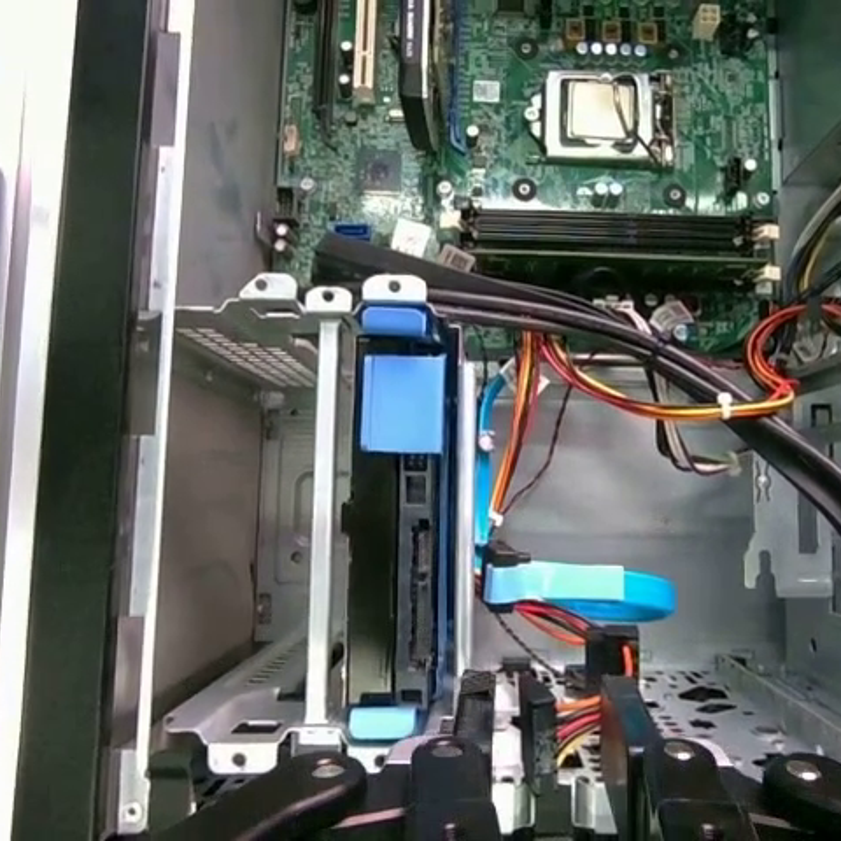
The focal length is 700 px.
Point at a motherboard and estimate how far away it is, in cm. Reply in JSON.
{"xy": [573, 144], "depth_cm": 33.5}
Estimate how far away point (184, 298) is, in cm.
23.6
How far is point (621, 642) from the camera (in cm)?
19.3
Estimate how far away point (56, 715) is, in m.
0.16
